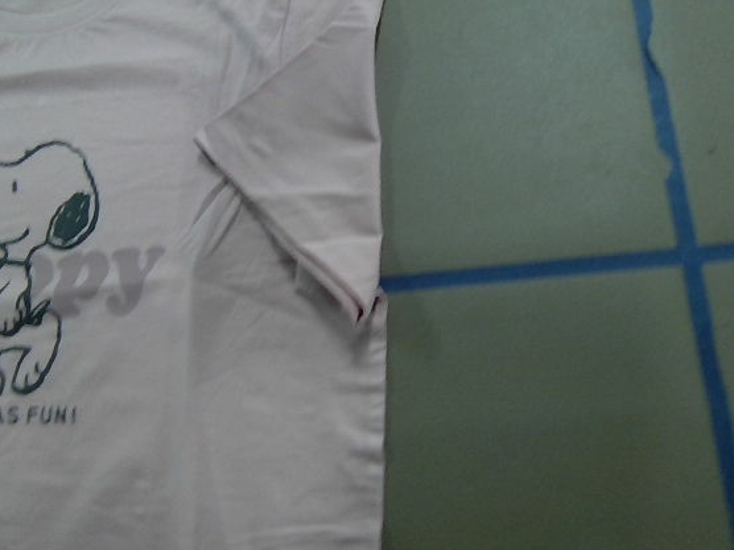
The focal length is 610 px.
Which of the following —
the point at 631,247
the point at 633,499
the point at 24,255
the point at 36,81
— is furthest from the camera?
the point at 36,81

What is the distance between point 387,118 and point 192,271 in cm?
15.0

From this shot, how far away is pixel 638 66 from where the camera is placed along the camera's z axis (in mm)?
346

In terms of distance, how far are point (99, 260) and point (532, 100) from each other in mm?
283

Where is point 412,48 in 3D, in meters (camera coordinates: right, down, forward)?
(0.028, -0.140, 0.377)

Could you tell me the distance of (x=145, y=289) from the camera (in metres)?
0.376

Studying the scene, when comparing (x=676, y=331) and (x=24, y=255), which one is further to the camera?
(x=24, y=255)

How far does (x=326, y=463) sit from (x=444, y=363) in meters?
0.084

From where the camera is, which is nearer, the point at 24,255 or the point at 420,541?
the point at 420,541

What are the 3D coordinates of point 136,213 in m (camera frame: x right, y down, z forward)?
(-0.147, -0.040, 0.390)

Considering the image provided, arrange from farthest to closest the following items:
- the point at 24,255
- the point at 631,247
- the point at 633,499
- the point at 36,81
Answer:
1. the point at 36,81
2. the point at 24,255
3. the point at 631,247
4. the point at 633,499

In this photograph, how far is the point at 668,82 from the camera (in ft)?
1.115

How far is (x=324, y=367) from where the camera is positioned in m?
0.343

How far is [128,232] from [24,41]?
18.0 cm

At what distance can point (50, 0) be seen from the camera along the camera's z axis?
0.445 m

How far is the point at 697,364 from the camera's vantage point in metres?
0.305

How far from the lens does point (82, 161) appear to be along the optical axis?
40.8 centimetres

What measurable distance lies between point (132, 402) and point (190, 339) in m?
0.050

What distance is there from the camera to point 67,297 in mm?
386

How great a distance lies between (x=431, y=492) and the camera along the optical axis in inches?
12.48

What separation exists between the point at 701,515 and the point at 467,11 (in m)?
0.307

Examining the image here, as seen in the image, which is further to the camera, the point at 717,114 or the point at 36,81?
the point at 36,81

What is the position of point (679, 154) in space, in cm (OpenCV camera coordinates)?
(17.0, -6.5, 33.0)
